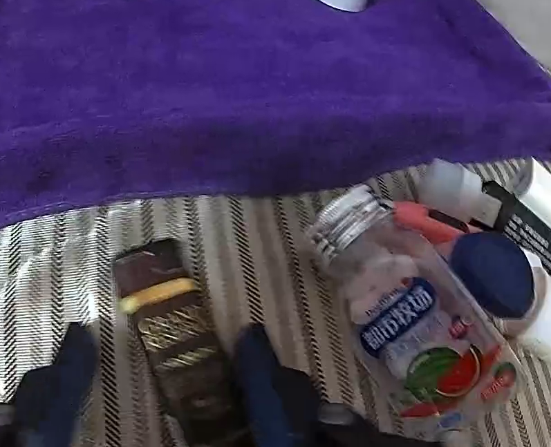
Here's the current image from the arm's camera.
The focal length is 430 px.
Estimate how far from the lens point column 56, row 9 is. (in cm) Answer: I'd estimate 18.5 cm.
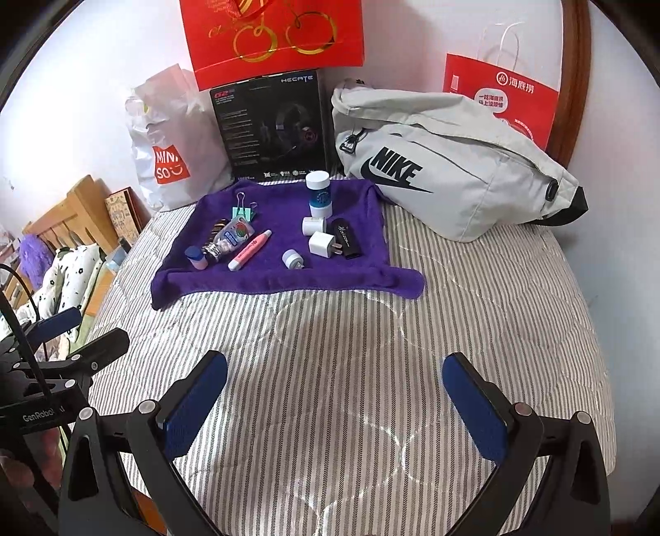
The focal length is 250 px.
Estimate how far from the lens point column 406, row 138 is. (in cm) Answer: I'd estimate 33.1 cm.
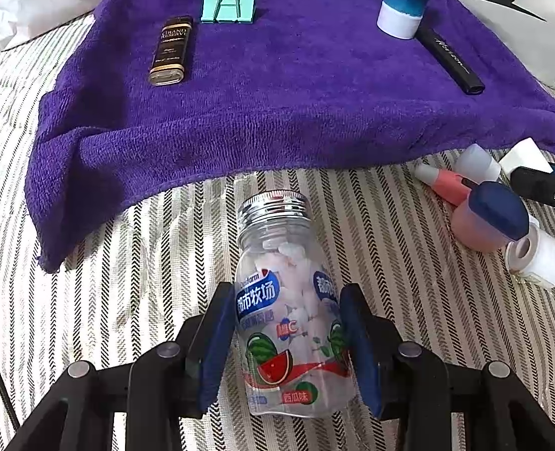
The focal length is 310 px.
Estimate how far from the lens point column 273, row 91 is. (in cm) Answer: I'd estimate 16.7 cm.
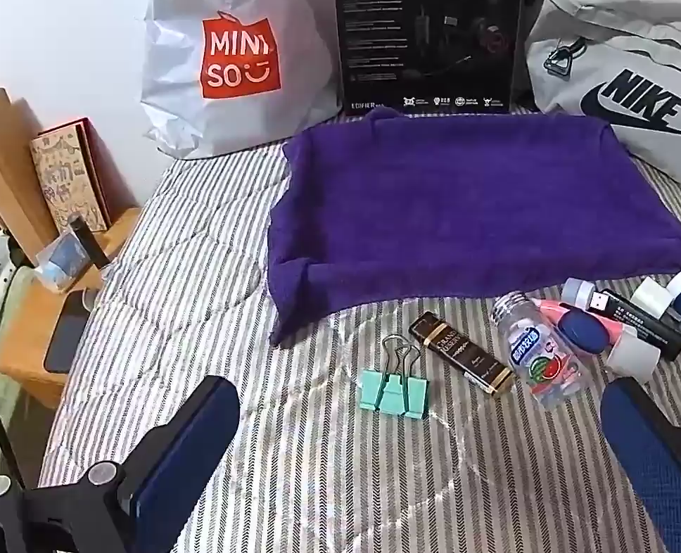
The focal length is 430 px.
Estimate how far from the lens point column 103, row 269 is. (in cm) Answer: I'd estimate 64.9 cm.
